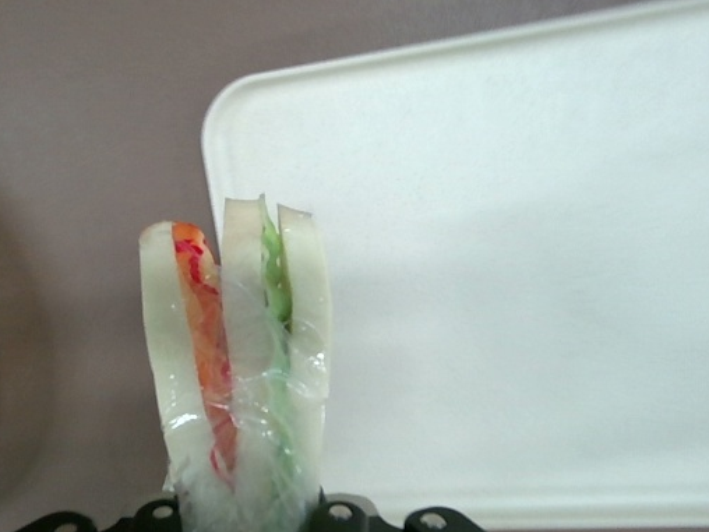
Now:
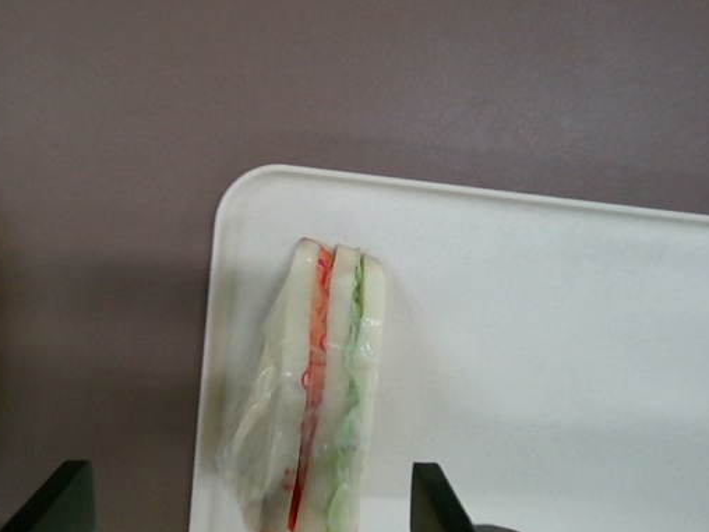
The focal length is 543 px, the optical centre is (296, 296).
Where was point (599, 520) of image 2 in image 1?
[674, 358]
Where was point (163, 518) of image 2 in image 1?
hidden
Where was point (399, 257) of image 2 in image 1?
[393, 137]
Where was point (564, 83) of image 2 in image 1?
out of view
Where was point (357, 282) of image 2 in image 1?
moved
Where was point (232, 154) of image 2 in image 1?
[205, 83]
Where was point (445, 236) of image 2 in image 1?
[434, 102]
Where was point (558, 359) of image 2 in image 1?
[586, 198]
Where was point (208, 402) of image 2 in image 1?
hidden
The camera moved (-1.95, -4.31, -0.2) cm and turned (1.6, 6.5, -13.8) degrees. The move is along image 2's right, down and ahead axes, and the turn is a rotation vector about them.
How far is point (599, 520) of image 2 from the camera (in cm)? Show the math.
In image 1: (674, 358)
Lens distortion: small
With the camera's turn undone = (674, 358) rotated by (-1.6, -6.5, 13.8) degrees = (566, 445)
Shift in y = 445 − 520 = -75 px
Pixels from centre = 445 − 296 = 149 px
Depth = (focal length × move down − pixels from centre × move ahead) ÷ shift = (543 × (-4.31) − 149 × (-0.2)) ÷ (-75) = (-2340.33 − (-29.8)) ÷ (-75) = -2310.53 ÷ (-75) = 30.8 cm
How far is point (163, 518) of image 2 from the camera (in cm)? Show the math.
In image 1: hidden, so can't triangulate
Depth ≈ 33.4 cm
